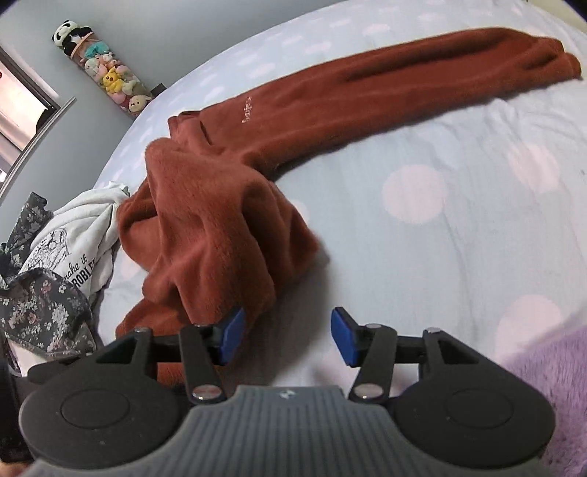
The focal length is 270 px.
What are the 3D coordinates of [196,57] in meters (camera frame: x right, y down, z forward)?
(-0.670, -1.347, 1.528)

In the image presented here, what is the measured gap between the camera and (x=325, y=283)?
0.25 meters

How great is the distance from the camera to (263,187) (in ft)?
0.57

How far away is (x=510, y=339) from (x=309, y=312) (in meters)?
0.18

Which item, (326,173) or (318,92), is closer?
(326,173)

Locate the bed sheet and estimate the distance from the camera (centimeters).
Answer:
(458, 219), 21.6 centimeters

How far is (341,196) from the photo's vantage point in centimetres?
29.1

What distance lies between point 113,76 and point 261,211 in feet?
7.14

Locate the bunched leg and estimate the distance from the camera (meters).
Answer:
[220, 228], 0.156 meters

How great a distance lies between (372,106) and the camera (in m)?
0.30

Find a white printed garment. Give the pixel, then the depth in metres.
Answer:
(80, 242), 0.411 metres

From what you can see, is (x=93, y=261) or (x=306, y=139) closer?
(x=306, y=139)

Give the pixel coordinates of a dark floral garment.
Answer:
(40, 312)

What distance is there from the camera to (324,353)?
223 mm

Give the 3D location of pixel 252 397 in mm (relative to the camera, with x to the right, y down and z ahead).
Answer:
(-9, 34, 55)

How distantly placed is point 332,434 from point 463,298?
0.632ft

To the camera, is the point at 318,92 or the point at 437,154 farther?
the point at 318,92

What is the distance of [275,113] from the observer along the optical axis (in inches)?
15.65

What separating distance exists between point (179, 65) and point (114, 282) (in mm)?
1879

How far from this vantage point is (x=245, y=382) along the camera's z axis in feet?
0.79

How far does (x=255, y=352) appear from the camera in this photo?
25.1cm
